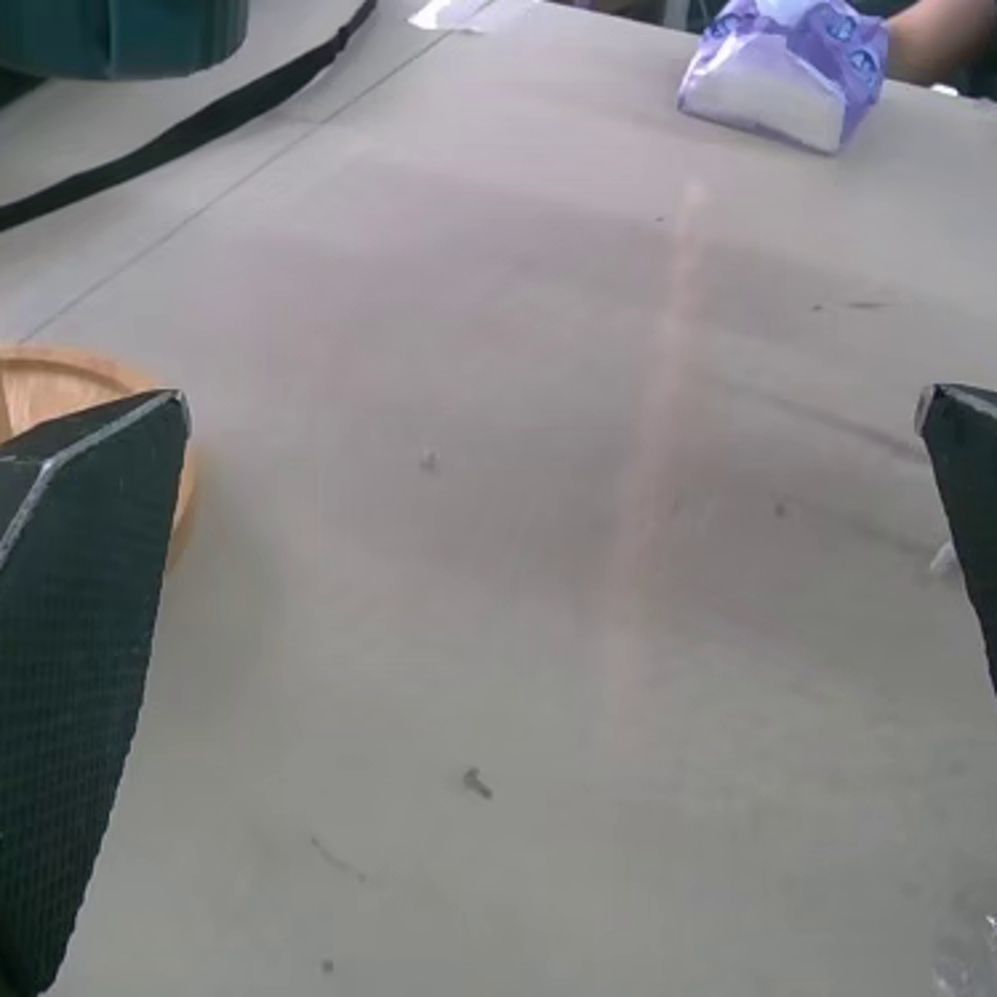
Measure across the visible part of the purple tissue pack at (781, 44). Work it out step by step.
True size ≈ 9.9 cm
Opposite edges: (725, 5), (870, 106)
Apparent size = √((870 − 725)² + (106 − 5)²) = 177 px
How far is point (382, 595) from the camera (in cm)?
28.7
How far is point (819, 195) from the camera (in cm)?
52.4
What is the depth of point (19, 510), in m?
0.069
